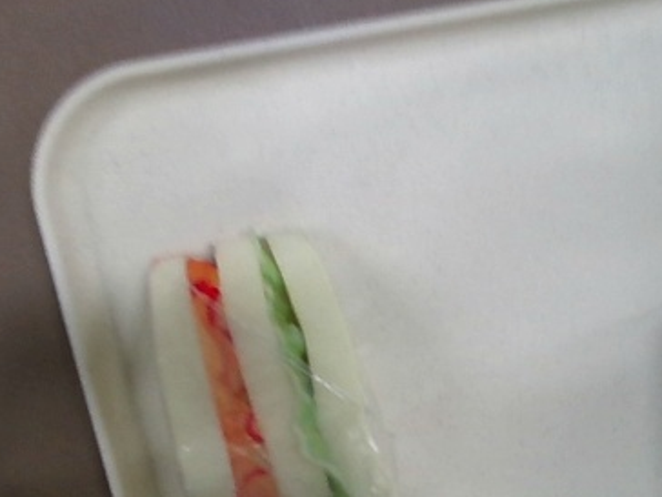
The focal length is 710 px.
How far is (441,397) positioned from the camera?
0.227 metres

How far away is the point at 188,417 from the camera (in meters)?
0.165

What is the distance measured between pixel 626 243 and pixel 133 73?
0.160 meters

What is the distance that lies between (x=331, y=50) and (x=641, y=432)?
16.2cm

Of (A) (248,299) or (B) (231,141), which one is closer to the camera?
(A) (248,299)

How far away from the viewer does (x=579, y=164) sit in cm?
22.4

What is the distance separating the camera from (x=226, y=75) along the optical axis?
0.685 feet

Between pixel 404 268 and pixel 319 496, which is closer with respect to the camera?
pixel 319 496

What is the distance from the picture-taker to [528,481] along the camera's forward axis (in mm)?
234

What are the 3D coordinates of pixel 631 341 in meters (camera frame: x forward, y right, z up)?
(0.233, 0.100, -0.031)

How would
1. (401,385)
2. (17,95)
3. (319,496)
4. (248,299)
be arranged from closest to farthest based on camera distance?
1. (319,496)
2. (248,299)
3. (17,95)
4. (401,385)

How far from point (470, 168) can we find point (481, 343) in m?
0.056

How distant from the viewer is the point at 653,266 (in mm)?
231

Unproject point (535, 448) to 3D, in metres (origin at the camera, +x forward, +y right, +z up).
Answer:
(0.233, 0.069, -0.068)

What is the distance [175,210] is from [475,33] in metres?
0.103

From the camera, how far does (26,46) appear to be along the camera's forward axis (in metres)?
0.203

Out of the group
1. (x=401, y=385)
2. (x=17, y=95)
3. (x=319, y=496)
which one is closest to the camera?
(x=319, y=496)

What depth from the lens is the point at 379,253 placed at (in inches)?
8.63

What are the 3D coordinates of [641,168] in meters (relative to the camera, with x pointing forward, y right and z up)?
(0.227, 0.098, 0.025)

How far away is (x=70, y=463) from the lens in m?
0.217

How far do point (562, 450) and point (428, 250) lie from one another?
0.084 metres

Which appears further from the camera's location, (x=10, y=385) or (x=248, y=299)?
(x=10, y=385)

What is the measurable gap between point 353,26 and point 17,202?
11.1cm
